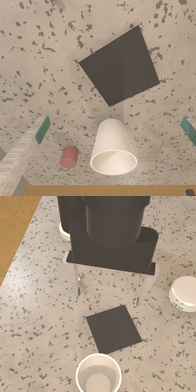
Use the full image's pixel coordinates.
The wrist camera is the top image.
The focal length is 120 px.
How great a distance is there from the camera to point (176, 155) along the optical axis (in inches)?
12.16

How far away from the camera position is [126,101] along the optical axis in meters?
0.222

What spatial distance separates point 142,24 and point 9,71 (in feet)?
0.693

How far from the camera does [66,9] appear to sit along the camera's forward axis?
5.96 inches

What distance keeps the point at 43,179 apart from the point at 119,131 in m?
0.353

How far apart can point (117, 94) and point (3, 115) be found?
0.766 ft

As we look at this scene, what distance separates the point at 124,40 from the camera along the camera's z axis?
0.534ft

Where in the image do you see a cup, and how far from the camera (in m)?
(111, 141), 0.190 m

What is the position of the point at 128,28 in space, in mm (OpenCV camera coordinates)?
(41, -92, 158)

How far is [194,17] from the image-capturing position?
14.7 cm

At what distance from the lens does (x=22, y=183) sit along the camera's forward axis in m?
1.434

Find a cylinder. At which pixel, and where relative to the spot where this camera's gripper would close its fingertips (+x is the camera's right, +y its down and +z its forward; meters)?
[69, 157], offset (-0.078, 0.116, 0.180)

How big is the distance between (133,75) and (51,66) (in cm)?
13.0

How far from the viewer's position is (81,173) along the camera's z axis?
1.228ft

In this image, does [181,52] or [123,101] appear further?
[123,101]

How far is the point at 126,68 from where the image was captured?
18.4 centimetres

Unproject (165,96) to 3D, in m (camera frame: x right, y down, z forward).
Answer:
(0.122, -0.003, 0.212)

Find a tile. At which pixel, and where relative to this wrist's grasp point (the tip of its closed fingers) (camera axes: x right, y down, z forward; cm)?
[121,68], offset (2.3, -6.4, 8.8)
